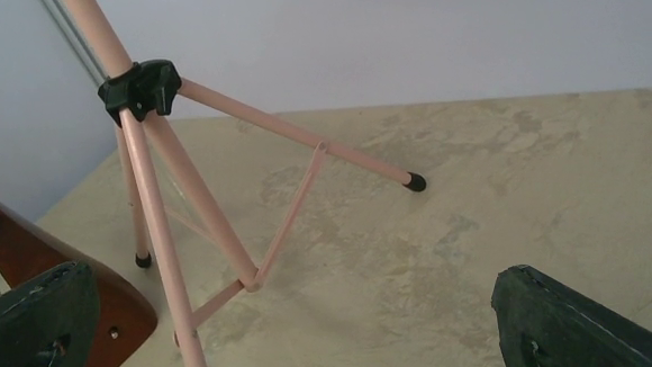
Which half of the frame is the better place to drop a tool that must not touch the part of the pink stand seen at 216,227, left or right? Answer: Right
If someone blew on the pink stand seen at 216,227 from the side facing away from the middle of the photo, which way would it drift in the image, right or left? Answer: Right
